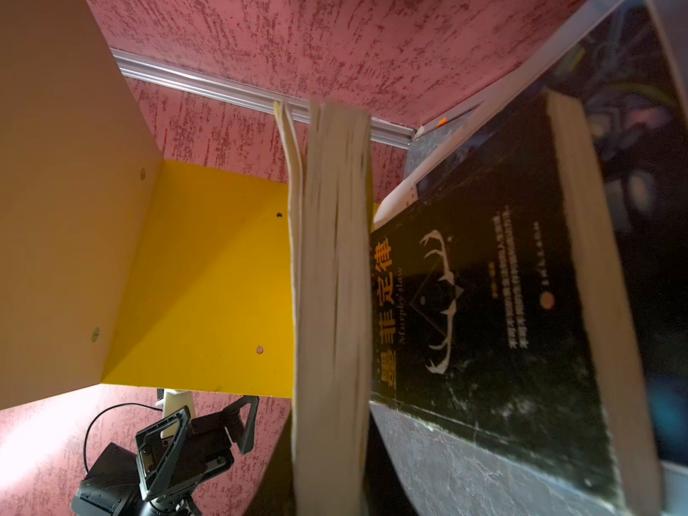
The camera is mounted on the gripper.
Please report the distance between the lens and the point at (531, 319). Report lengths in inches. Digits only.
5.0
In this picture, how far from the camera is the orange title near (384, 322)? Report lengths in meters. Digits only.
0.257
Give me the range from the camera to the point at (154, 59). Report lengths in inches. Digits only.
21.0
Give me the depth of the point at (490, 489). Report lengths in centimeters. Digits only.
33.6
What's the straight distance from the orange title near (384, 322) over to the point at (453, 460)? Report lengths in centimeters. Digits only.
26.2
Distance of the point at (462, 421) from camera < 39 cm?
yep
